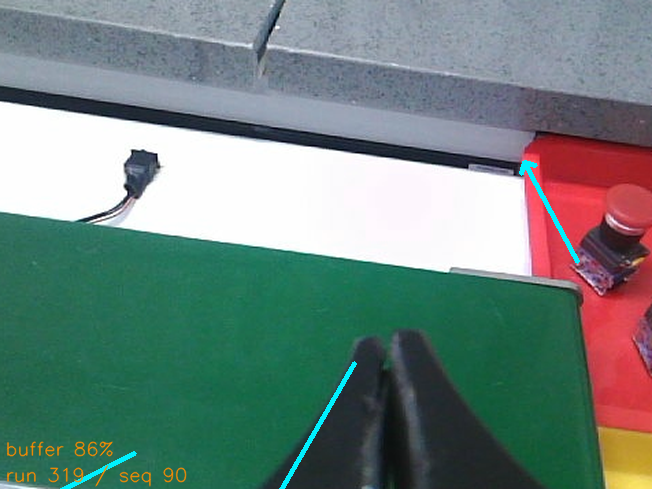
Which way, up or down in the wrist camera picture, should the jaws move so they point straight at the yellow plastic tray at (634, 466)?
down
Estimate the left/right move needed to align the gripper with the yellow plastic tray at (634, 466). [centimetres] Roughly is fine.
right 14
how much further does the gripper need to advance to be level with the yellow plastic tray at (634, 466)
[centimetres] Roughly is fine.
21
